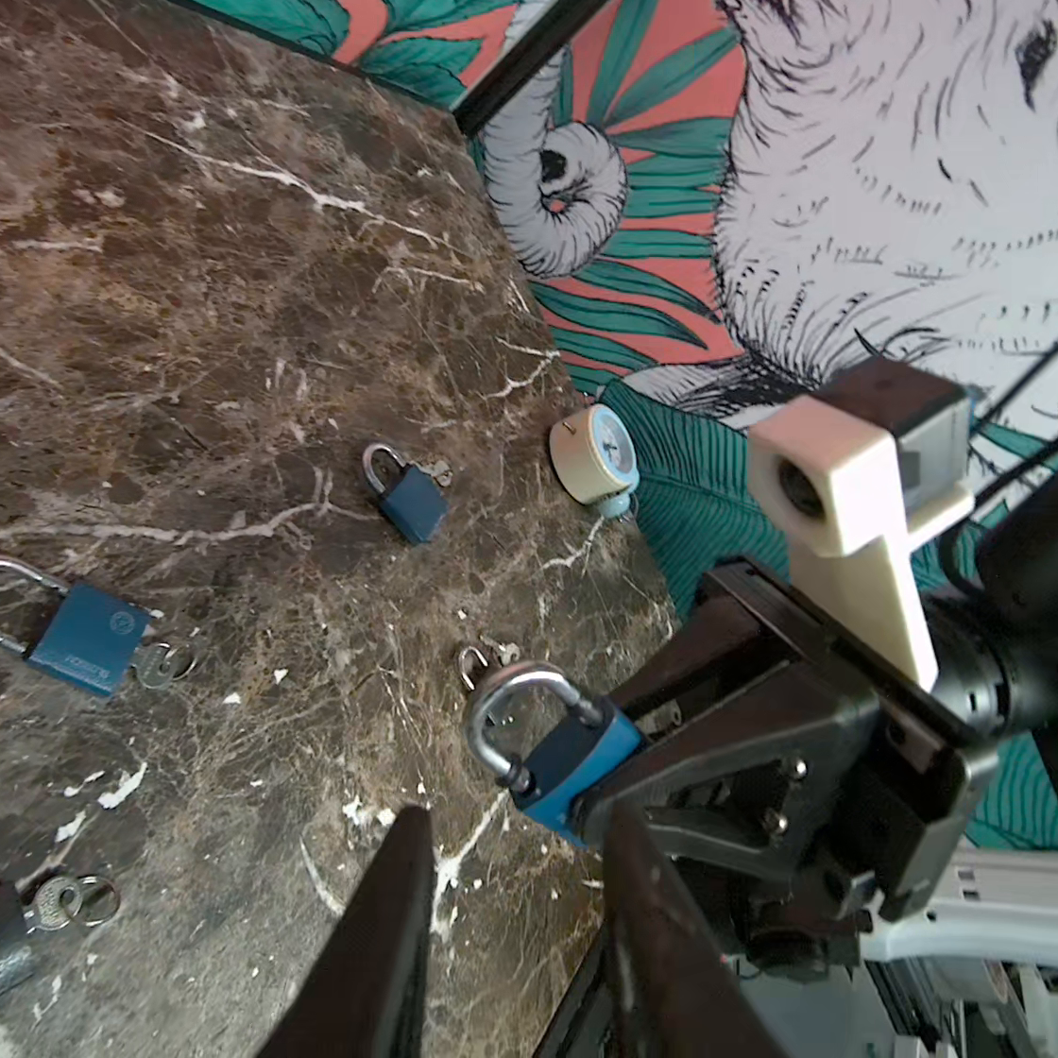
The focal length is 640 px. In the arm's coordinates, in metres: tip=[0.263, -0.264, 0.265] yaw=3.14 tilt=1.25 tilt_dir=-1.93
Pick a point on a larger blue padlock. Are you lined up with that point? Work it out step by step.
Larger blue padlock: at (83, 650)
Spot straight below the gripper: (13, 923)
Error right in the picture ≈ -0.011 m (as if seen from straight overhead; perspective puts the point's pixel right of the landing spot)
Error up in the picture ≈ 0.090 m
Picture right, in the arm's axes = (cos(yaw), sin(yaw)) = (cos(3.14), sin(3.14)) = (-1.000, 0.002)
Picture up, in the arm's axes = (-sin(yaw), cos(yaw)) = (-0.002, -1.000)
Move = error right × picture right + error up × picture up = -0.011 × (-1.000, 0.002) + 0.090 × (-0.002, -1.000) = (0.011, -0.090) m
Target = tip + move = (0.263, -0.264) + (0.011, -0.090) = (0.274, -0.354) m
Distance to move = √(0.011² + (-0.090)²) = 0.091 m
Lined up (within 0.02 m)? 0.091 ≥ 0.02, so no
